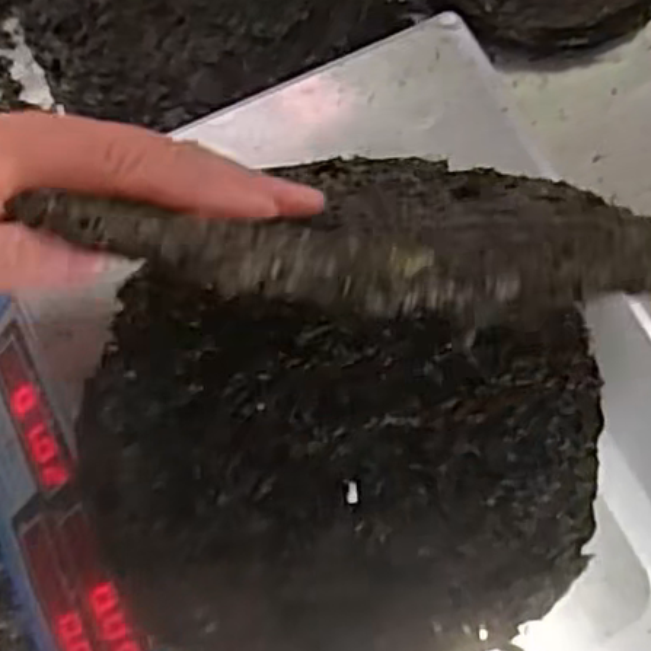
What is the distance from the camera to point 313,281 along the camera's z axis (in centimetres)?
21.1

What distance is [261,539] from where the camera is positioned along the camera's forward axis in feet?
1.160

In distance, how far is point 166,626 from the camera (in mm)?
348

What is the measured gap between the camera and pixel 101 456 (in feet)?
1.207

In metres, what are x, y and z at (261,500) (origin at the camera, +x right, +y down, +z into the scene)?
(-0.022, 0.064, 0.358)

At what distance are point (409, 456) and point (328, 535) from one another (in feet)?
0.135

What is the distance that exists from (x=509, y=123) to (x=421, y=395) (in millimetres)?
129

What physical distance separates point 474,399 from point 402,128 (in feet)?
0.416

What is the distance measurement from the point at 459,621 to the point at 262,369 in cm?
11.8

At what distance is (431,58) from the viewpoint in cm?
42.1

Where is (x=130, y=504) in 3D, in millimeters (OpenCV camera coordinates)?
(-69, 65, 361)

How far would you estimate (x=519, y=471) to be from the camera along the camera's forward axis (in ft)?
1.162

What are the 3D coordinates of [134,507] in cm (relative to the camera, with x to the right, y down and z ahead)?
(-6.8, 6.6, 36.1)

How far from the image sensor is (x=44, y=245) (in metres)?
0.281

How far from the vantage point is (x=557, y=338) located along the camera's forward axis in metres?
0.365

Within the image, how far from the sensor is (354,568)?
35.0 centimetres
